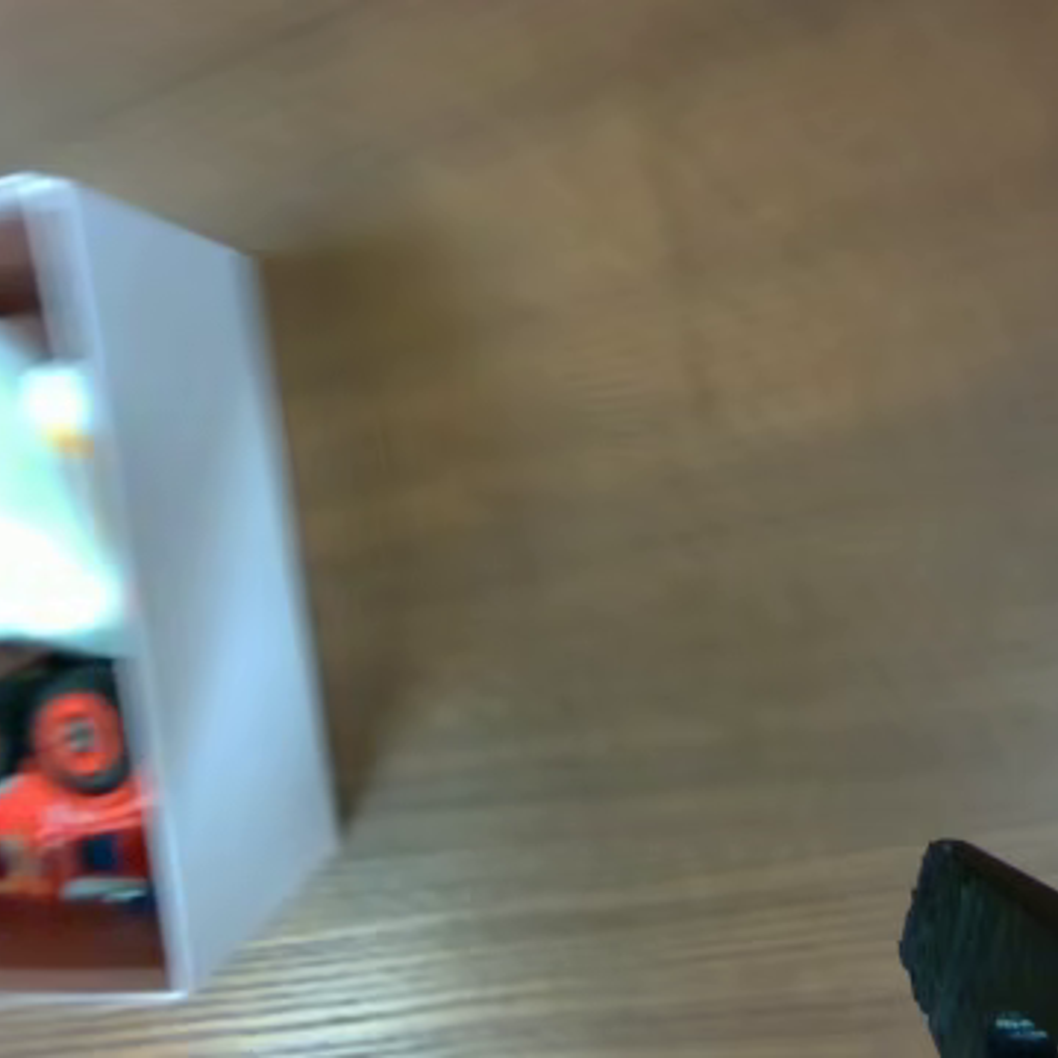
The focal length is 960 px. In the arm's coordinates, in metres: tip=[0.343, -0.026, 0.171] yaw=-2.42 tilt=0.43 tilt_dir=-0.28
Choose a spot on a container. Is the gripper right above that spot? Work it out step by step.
Container: pixel (210, 559)
Where the gripper would land: (622, 603)
Gap right in the picture ≈ -0.100 m
Gap up in the picture ≈ 0.015 m
Picture right, in the arm's axes = (cos(yaw), sin(yaw)) = (cos(-2.42), sin(-2.42)) = (-0.751, -0.661)
Picture up, in the arm's axes = (-sin(yaw), cos(yaw)) = (0.661, -0.751)
Move = gap right × picture right + gap up × picture up = -0.100 × (-0.751, -0.661) + 0.015 × (0.661, -0.751) = (0.085, 0.055) m
Target = tip + move = (0.343, -0.026) + (0.085, 0.055) = (0.428, 0.029) m
Distance to move = √(0.085² + 0.055²) = 0.101 m
Lined up (within 0.02 m)? 0.101 ≥ 0.02, so no
